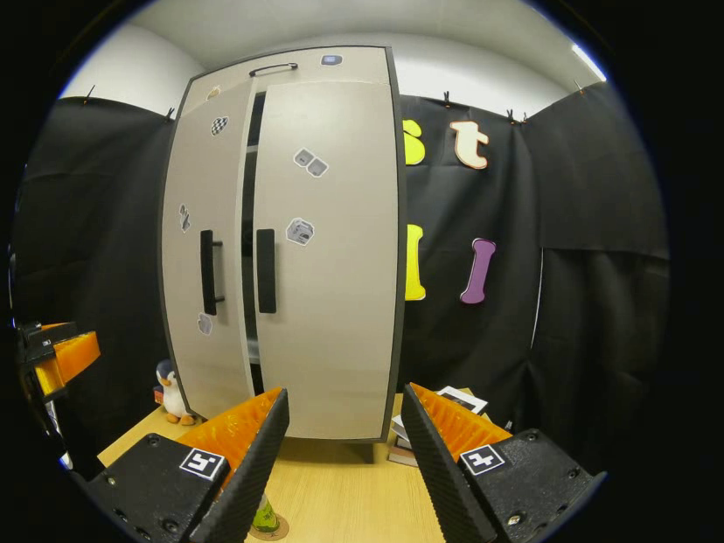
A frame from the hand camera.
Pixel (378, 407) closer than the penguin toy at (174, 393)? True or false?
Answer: true
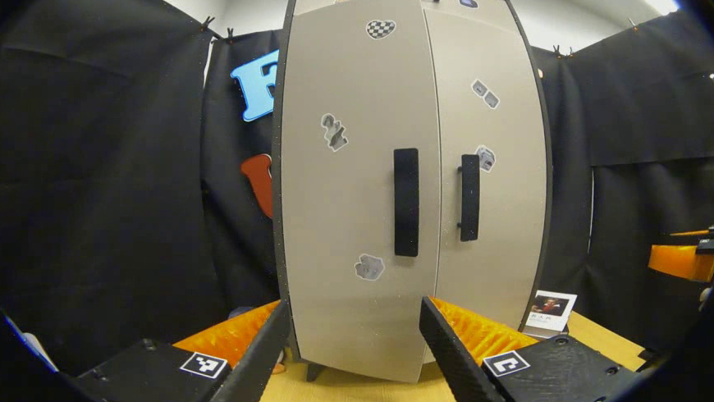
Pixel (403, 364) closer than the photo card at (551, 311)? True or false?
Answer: true
